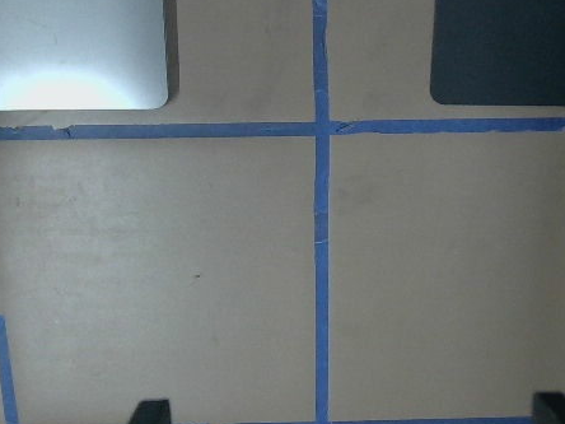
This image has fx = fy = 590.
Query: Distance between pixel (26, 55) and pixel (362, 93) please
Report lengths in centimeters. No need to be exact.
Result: I'd say 23 cm.
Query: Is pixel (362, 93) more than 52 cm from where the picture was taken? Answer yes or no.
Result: No
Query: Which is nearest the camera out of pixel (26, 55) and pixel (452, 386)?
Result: It's pixel (26, 55).
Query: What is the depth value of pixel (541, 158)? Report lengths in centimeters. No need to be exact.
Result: Approximately 42 cm.
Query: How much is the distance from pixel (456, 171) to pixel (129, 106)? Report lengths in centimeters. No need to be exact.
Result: That's roughly 23 cm.
